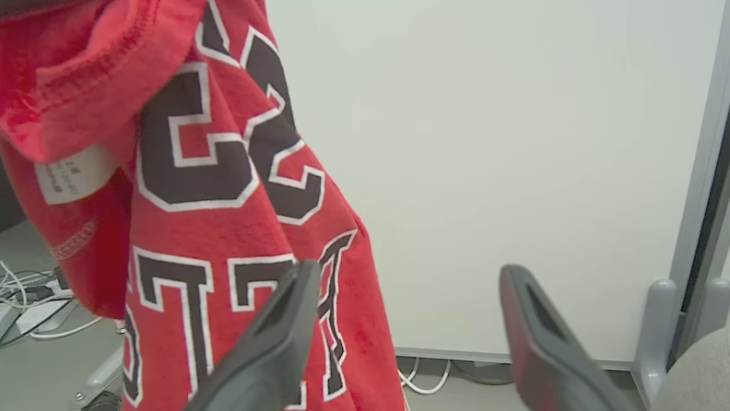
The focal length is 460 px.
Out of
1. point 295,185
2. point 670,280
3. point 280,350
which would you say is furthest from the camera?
point 670,280

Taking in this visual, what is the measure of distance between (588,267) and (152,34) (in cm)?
67.0

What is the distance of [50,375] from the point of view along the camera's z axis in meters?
0.963

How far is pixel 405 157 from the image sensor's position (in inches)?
26.23

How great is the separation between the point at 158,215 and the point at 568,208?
0.602 meters

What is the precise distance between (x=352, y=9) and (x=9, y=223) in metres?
1.758

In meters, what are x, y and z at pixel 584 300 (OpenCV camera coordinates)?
(0.347, 0.150, 0.670)

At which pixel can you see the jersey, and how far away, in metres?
(232,228), 0.140 metres

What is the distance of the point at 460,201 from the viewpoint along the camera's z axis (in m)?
0.667

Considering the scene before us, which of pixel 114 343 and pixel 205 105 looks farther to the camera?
pixel 114 343

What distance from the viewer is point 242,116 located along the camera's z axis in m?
0.156

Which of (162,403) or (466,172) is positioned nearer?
(162,403)

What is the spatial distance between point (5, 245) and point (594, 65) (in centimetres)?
187.4

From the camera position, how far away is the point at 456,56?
1.963 feet

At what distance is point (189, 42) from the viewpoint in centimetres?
13.6

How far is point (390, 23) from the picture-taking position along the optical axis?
608 millimetres

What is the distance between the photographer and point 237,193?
0.141m

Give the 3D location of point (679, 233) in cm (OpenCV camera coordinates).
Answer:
(44.9, 3.7, 59.5)
